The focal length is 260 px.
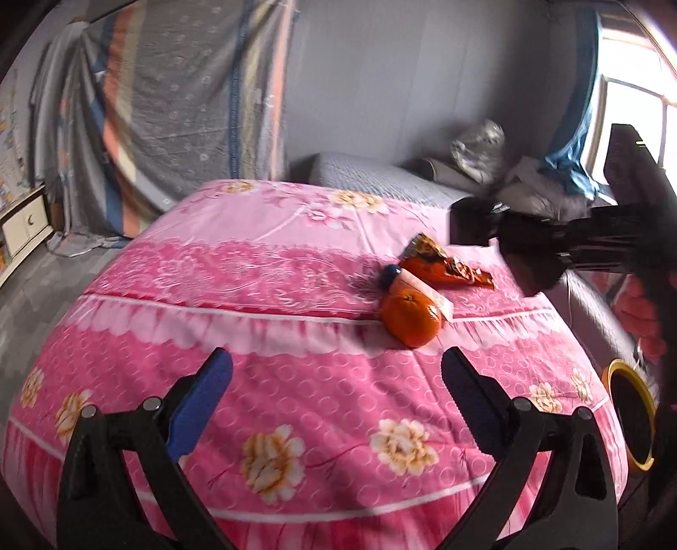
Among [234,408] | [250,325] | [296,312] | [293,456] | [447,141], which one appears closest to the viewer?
[293,456]

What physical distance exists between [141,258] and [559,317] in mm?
639

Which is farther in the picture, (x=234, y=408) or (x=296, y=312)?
(x=296, y=312)

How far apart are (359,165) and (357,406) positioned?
1570mm

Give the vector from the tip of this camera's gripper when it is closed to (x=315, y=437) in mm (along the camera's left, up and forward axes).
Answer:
(16, -75, 21)

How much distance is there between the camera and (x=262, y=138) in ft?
3.851

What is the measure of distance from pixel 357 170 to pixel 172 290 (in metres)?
1.341

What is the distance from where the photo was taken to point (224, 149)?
3.804ft

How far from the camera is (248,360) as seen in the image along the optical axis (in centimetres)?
19.8

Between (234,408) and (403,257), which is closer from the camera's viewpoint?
(234,408)

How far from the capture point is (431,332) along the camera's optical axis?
0.237 meters

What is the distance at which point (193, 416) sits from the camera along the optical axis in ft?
0.224

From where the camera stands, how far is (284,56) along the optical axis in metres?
0.963

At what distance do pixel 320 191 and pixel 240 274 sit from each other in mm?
328

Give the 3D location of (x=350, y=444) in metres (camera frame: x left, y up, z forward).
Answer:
(-0.008, -0.115, 0.151)

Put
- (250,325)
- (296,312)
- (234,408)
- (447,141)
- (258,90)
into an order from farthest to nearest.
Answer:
1. (447,141)
2. (258,90)
3. (296,312)
4. (250,325)
5. (234,408)

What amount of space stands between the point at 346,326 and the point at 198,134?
136.9cm

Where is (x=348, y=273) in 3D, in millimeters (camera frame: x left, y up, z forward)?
(-12, 3, 327)

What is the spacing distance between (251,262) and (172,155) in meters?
1.302

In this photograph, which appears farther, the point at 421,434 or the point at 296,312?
the point at 296,312

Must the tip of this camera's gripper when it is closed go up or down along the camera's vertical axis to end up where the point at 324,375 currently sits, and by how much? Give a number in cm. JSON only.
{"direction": "down", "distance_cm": 4.6}

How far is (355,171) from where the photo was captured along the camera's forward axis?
1368 mm

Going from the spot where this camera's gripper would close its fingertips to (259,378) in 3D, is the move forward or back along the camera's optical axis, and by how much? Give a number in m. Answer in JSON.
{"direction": "forward", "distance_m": 0.055}

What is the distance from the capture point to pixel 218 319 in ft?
0.746

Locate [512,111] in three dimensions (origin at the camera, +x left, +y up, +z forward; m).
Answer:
(-1.529, 1.442, 1.573)

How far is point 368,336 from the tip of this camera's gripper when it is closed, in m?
0.122

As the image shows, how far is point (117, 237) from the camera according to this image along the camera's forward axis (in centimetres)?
122.2
